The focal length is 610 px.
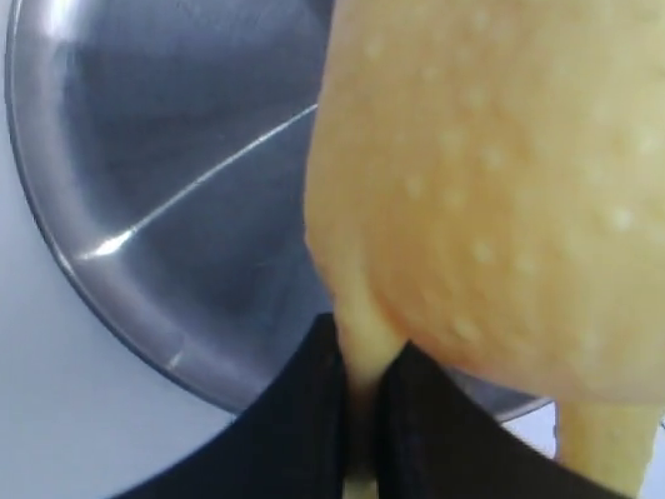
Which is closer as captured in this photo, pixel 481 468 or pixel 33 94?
pixel 481 468

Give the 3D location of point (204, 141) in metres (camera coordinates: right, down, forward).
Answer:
(-0.049, -0.041, 0.236)

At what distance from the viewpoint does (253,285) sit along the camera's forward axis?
23.5cm

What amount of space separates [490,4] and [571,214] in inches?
1.11

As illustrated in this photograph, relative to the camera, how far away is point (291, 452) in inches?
2.75

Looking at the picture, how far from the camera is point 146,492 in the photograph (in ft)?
0.198

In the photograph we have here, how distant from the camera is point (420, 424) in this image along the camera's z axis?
77mm

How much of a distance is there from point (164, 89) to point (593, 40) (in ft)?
0.645

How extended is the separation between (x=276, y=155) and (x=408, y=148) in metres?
0.157

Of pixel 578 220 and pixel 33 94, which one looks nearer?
pixel 578 220

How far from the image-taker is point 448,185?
0.250ft

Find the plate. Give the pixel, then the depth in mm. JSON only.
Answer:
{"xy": [164, 130], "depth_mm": 237}

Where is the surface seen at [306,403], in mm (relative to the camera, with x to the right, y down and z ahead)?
(-3, 20, 83)

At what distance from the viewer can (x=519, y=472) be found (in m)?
0.065

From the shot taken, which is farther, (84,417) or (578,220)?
(84,417)

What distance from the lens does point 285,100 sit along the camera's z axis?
0.757ft

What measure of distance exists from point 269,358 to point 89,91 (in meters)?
0.123

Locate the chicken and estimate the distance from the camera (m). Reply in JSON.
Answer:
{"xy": [515, 168], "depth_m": 0.071}

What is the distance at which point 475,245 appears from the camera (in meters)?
0.075
